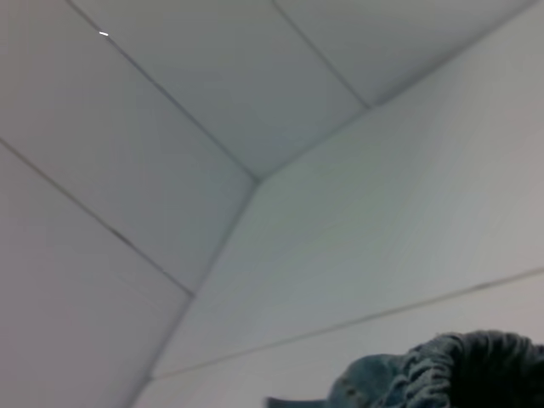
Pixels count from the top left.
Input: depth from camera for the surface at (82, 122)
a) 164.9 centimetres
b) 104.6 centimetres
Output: b
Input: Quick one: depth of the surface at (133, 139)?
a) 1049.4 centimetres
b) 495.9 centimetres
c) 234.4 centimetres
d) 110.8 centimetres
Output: d
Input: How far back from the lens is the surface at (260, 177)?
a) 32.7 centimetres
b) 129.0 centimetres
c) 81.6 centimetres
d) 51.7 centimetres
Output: b
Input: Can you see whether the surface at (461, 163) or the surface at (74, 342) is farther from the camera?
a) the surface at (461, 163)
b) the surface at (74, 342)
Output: b
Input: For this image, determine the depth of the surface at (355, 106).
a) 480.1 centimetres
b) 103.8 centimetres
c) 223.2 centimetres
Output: b
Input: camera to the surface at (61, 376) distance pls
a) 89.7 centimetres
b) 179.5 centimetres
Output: a
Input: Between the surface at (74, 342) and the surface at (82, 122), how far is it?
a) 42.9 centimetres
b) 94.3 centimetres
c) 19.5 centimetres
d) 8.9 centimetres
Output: a
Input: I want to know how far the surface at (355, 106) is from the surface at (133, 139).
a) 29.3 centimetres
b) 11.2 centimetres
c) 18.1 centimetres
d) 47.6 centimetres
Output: d
